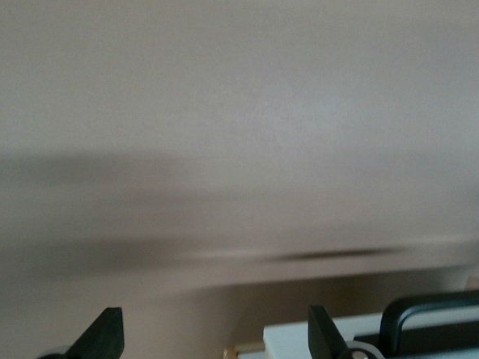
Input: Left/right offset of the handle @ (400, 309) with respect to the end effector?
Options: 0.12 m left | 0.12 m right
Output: 0.12 m right
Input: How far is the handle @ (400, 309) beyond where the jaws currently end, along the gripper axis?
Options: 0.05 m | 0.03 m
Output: 0.05 m
